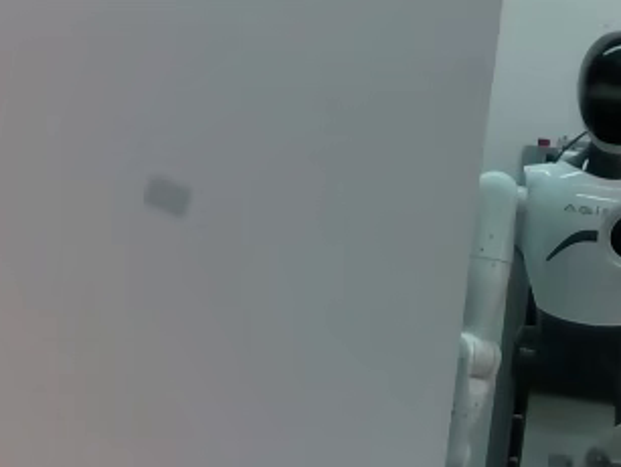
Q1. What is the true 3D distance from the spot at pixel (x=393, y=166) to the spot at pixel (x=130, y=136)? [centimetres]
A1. 18 cm

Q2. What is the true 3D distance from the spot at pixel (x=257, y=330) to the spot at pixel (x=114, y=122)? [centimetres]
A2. 17 cm

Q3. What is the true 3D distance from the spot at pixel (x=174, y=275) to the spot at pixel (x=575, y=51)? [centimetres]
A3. 209 cm

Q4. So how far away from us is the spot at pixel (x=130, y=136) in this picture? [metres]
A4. 0.83 m

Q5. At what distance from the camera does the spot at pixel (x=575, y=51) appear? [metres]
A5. 2.75 m

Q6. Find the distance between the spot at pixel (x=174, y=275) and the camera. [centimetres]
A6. 82 cm

